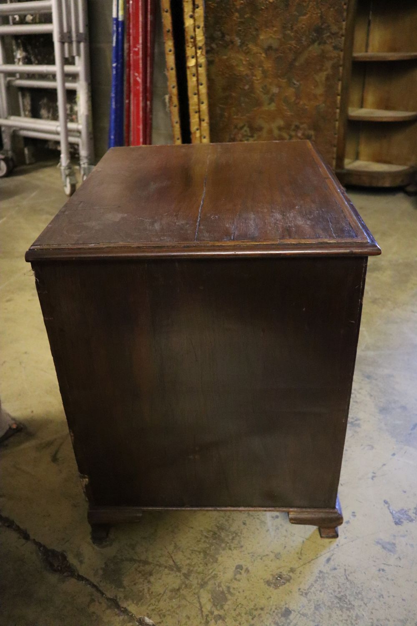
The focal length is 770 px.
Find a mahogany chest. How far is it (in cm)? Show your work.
Position in the image: (207, 329)
Endpoints: (201, 144), (210, 507)
Span in the image = √((210 - 201)² + (507 - 144)²) = 363 px
Real span ≈ 63.0 cm
Depth = focal length · real span / span in the image = 770 · 63.0 / 363 = 133.6 cm
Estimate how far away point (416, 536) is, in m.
1.481
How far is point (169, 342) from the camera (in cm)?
131.1
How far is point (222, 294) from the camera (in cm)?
126.6
